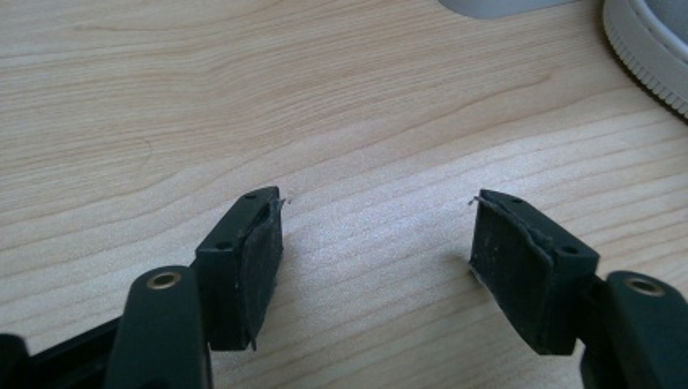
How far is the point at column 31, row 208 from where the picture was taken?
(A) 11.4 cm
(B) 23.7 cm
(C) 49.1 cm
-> A
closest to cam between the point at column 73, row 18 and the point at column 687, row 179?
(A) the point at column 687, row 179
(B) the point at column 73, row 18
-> A
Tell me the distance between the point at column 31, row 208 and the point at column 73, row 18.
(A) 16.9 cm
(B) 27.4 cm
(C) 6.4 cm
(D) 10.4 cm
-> D
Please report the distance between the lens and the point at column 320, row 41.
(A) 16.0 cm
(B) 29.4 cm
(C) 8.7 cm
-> A
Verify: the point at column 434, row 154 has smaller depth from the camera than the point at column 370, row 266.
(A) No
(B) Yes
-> A
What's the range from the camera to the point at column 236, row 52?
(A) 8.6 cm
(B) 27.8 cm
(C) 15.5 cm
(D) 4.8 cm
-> C
